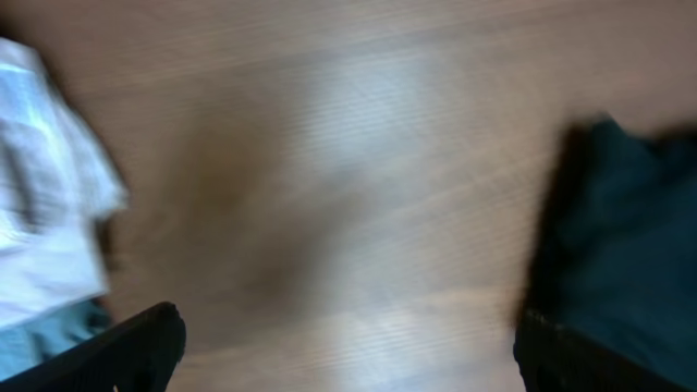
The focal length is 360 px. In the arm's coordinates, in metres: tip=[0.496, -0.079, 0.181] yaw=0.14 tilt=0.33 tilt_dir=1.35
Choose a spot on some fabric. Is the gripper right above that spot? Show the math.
Fabric: pixel (61, 188)
Where the gripper would land: (319, 204)
Gap right in the image ≈ -0.169 m
Gap up in the image ≈ 0.018 m
Image right, in the arm's axes = (cos(yaw), sin(yaw)) = (cos(0.14), sin(0.14)) = (0.990, 0.140)
Image up, in the arm's axes = (-sin(yaw), cos(yaw)) = (-0.140, 0.990)
Move = gap right * image right + gap up * image up = -0.169 * (0.990, 0.140) + 0.018 * (-0.140, 0.990) = (-0.170, -0.006) m
Goal = tip + move = (0.496, -0.079) + (-0.170, -0.006) = (0.326, -0.085) m
Distance to move = sqrt((-0.170)^2 + (-0.006)^2) = 0.170 m
Lined up (within 0.02 m)? 0.170 >= 0.02, so no
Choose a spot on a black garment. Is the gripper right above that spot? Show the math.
Black garment: pixel (613, 289)
Where the gripper would land: (319, 204)
Gap right in the image ≈ 0.253 m
Gap up in the image ≈ -0.074 m
Image right, in the arm's axes = (cos(yaw), sin(yaw)) = (cos(0.14), sin(0.14)) = (0.990, 0.140)
Image up, in the arm's axes = (-sin(yaw), cos(yaw)) = (-0.140, 0.990)
Move = gap right * image right + gap up * image up = 0.253 * (0.990, 0.140) + (-0.074) * (-0.140, 0.990) = (0.261, -0.038) m
Goal = tip + move = (0.496, -0.079) + (0.261, -0.038) = (0.757, -0.117) m
Distance to move = sqrt(0.261^2 + (-0.038)^2) = 0.264 m
Lined up (within 0.02 m)? 0.264 >= 0.02, so no
